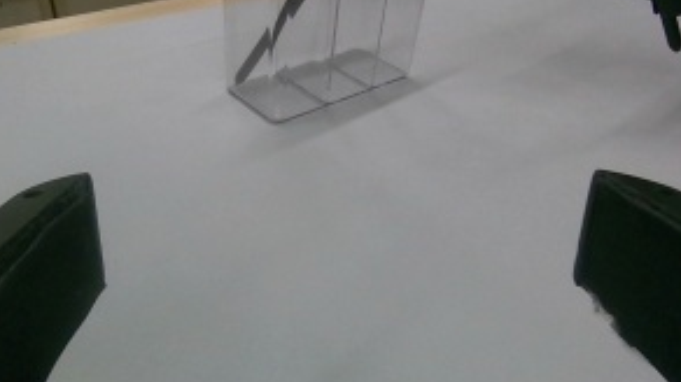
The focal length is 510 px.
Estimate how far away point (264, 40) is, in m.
0.285
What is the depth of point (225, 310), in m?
0.199
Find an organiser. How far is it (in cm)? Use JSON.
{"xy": [325, 19], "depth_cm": 29.0}
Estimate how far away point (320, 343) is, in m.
0.189
